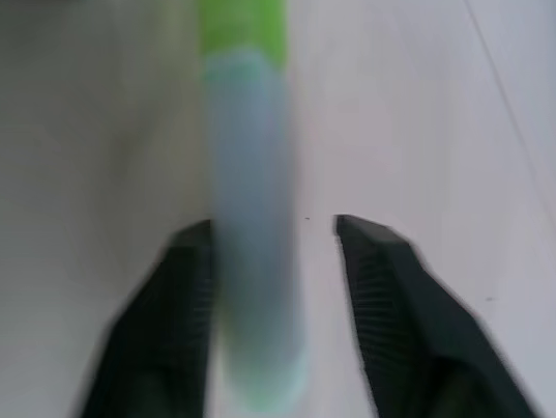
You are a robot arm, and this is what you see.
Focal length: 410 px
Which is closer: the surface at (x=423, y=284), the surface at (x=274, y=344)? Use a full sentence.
The surface at (x=423, y=284) and the surface at (x=274, y=344) differ in depth, and the closer of them is the surface at (x=423, y=284).
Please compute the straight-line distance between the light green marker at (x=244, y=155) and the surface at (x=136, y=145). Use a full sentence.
Taking depth into account, the light green marker at (x=244, y=155) and the surface at (x=136, y=145) are 2.5 centimetres apart.
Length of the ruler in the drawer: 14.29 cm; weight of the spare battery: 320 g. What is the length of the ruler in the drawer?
14.29 cm
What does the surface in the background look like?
It is a plain, pale whitish-grey surface with a thin dark line on the right.
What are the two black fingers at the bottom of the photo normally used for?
gripping and holding objects
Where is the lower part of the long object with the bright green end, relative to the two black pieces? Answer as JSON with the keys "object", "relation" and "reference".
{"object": "long object with bright green end", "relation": "between", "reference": "two black pieces"}
